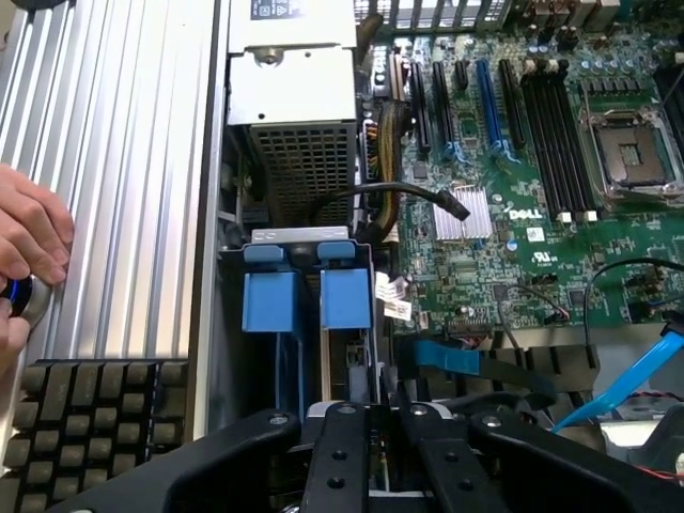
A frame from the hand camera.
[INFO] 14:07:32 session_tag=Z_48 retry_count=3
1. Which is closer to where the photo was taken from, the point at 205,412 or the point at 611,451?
The point at 205,412
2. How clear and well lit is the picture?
The picture is fairly sharp and evenly lit, with some bright reflections on the metal.
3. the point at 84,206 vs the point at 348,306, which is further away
The point at 84,206
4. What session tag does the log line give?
The log line gives the session tag as Z_48.
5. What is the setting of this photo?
An opened desktop computer case
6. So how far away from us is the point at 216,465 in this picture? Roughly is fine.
88 millimeters
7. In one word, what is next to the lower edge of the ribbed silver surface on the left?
Keyboard
